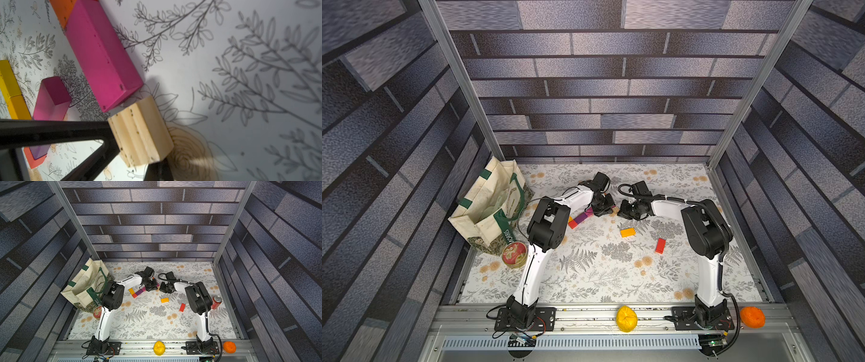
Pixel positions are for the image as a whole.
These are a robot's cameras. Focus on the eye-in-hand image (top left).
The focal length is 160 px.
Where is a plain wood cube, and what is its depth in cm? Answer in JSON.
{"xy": [138, 132], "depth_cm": 8.5}
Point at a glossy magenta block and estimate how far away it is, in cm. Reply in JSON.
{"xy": [98, 50], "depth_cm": 9.0}
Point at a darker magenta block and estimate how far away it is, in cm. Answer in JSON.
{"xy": [52, 97], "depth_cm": 13.9}
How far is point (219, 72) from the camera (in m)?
0.069
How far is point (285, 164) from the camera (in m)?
0.061
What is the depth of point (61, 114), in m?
0.154
